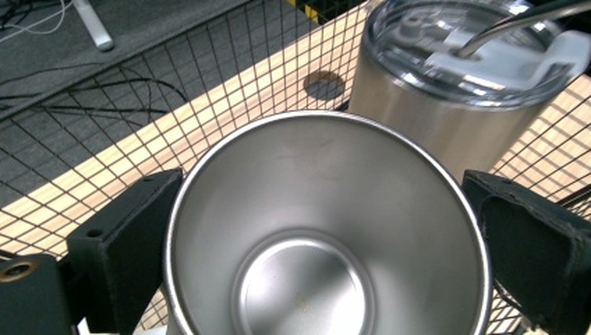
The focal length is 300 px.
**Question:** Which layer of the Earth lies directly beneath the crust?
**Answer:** The mantle

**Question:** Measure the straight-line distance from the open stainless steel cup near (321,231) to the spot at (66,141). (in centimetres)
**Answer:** 118.9 cm

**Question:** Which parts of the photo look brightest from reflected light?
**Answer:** The shiny metal bottom inside the open container looks brightest, along with glints on the metal and plastic.

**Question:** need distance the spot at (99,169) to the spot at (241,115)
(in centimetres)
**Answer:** 15.2 cm

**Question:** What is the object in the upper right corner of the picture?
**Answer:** It is a metal tumbler with a clear lid and a straw.

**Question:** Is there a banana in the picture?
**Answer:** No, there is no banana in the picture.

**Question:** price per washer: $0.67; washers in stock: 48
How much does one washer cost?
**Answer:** One washer costs $0.67.

